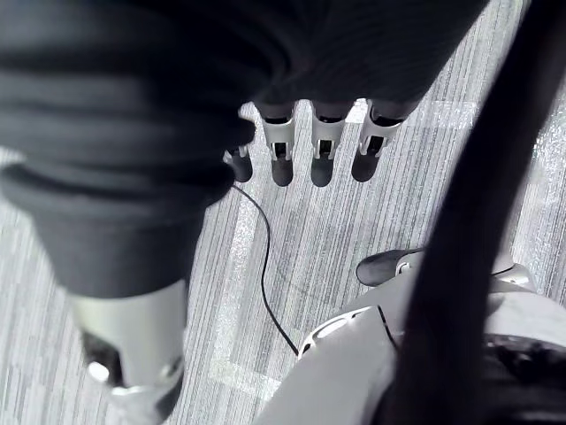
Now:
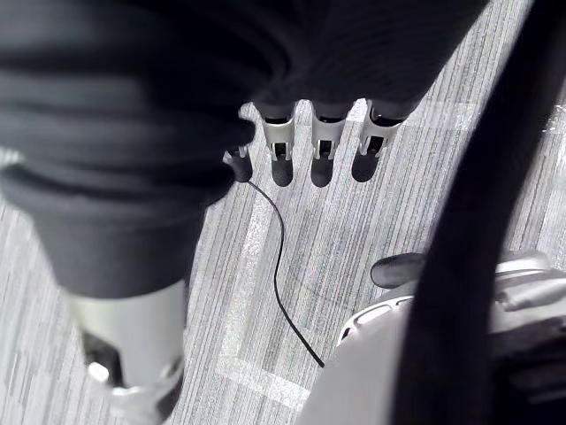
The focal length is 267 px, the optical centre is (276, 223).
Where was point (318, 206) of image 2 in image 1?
[303, 207]
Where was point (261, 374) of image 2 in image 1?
[253, 376]
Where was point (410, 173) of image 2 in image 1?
[391, 171]
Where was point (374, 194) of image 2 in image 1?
[357, 193]
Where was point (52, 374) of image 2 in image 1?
[45, 387]
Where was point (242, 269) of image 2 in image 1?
[231, 273]
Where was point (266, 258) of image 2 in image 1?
[254, 260]
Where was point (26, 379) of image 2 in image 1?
[20, 393]
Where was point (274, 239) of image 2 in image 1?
[261, 242]
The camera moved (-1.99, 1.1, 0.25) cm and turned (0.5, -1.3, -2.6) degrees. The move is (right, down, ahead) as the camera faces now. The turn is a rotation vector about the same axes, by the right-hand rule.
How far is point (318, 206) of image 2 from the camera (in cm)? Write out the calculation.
Match in image 1: (303, 207)
Lens distortion: small
With the camera's turn undone = (303, 207) rotated by (-0.5, 1.3, 2.6) degrees = (310, 211)
Disparity in x = 310 − 318 = -8 px, too small to triangulate
Estimated depth ≈ 62.0 cm
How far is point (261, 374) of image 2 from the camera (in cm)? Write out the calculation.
Match in image 1: (253, 376)
Lens distortion: small
With the camera's turn undone = (253, 376) rotated by (-0.5, 1.3, 2.6) degrees = (252, 378)
Disparity in x = 252 − 261 = -9 px, too small to triangulate
Estimated depth ≈ 61.8 cm
